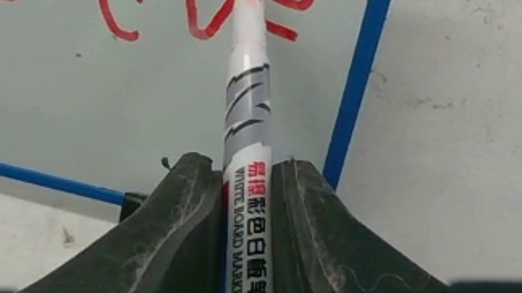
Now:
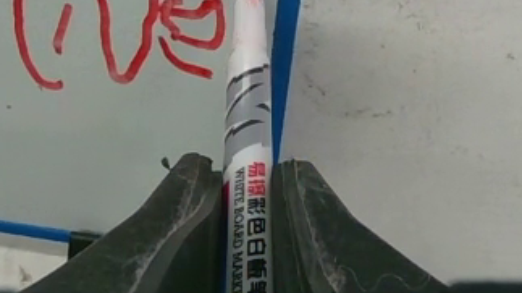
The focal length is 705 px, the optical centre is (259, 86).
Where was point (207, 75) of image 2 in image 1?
[291, 37]
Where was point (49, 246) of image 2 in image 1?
[97, 207]
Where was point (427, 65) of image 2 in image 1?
[492, 60]
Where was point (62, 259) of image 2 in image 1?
[107, 223]
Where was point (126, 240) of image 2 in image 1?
on the gripper
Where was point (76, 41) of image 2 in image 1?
out of view
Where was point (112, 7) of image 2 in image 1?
out of view
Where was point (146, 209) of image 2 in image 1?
on the gripper
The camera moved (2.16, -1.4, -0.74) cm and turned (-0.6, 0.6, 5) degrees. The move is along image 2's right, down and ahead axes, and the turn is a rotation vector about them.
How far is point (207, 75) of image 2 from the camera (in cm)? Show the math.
Same point in image 1: (291, 37)
Lens distortion: small
Corrected for the turn = (291, 37) rotated by (0.6, -0.6, -5) degrees = (279, 27)
Parallax in x = 279 − 207 = 72 px
Pixels from centre = 279 − 259 = 20 px
Depth = (focal length × move right − pixels from centre × move ahead) ÷ parallax = (705 × 2.16 − 20 × (-0.74)) ÷ 72 = (1522.8 − (-14.8)) ÷ 72 = 1537.6 ÷ 72 = 21.4 cm
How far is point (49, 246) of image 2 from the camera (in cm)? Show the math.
Same point in image 1: (97, 207)
Lens distortion: small
Corrected for the turn = (97, 207) rotated by (0.6, -0.6, -5) degrees = (100, 214)
Parallax in x = 100 − 49 = 51 px
Pixels from centre = 100 − 259 = -159 px
Depth = (focal length × move right − pixels from centre × move ahead) ÷ parallax = (705 × 2.16 − (-159) × (-0.74)) ÷ 51 = (1522.8 − 117.66) ÷ 51 = 1405.14 ÷ 51 = 27.6 cm
